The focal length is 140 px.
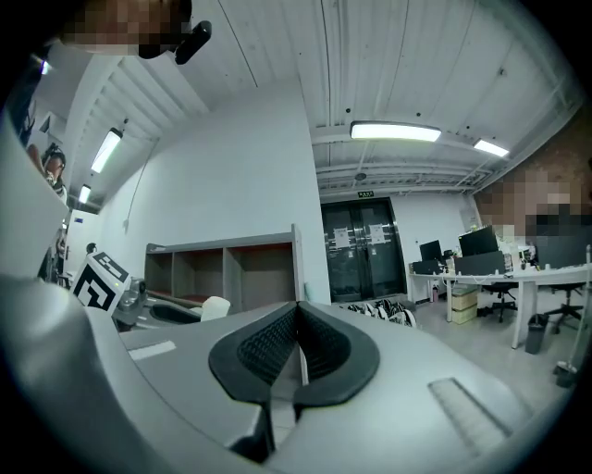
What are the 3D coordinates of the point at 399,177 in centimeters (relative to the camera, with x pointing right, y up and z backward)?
(234.3, 129.7, -270.7)

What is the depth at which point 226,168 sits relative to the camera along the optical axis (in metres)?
0.734

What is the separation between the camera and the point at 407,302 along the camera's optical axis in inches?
93.95

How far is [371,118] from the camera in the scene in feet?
4.646

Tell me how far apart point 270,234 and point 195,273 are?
0.444 metres

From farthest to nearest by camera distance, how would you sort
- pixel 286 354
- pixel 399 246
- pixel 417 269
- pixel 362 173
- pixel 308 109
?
pixel 399 246 > pixel 417 269 > pixel 362 173 > pixel 308 109 > pixel 286 354

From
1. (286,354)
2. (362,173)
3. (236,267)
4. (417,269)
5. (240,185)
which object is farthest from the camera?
(417,269)

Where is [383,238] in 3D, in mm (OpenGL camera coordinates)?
(2011, -127, -3003)

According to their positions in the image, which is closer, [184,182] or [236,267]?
[236,267]

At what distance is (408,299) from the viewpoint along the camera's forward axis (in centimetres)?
252.9

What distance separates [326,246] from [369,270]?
1.119m

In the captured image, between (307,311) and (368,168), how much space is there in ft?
9.056

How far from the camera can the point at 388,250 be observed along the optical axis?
291.7 cm

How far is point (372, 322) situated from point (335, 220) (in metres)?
3.350

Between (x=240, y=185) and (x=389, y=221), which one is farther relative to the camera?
(x=389, y=221)

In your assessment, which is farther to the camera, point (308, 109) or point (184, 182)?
point (308, 109)

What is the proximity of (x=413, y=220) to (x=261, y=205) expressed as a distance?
12.429 feet

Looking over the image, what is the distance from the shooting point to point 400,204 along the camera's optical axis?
120.41 inches

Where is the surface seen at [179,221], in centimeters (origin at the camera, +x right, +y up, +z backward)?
(-73.2, 7.0, -70.9)

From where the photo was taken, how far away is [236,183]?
68.6 cm

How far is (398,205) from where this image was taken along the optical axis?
3.073m

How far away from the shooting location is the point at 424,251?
222.9 cm

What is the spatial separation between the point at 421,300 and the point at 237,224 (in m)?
3.994
